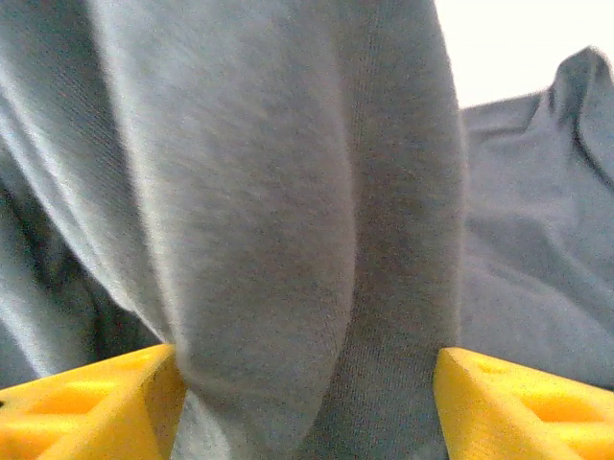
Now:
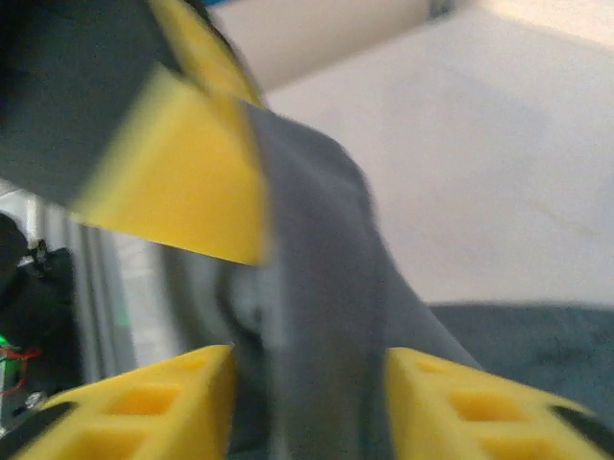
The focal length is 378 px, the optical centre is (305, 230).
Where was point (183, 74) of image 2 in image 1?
moved
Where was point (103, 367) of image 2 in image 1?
out of view
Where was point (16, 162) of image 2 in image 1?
out of view
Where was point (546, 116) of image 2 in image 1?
out of view
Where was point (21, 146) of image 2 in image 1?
out of view
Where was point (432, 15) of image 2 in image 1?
out of view
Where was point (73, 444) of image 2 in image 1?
on the gripper
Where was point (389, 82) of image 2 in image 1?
out of view
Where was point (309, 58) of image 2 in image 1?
out of view
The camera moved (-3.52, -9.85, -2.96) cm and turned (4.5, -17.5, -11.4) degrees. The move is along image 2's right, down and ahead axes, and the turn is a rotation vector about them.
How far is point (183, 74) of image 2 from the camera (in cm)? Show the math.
In image 1: it moved, so can't triangulate
Depth by eye ≈ 6.8 cm
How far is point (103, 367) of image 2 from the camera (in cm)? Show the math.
In image 1: out of view, so can't triangulate
Depth by eye ≈ 34.8 cm
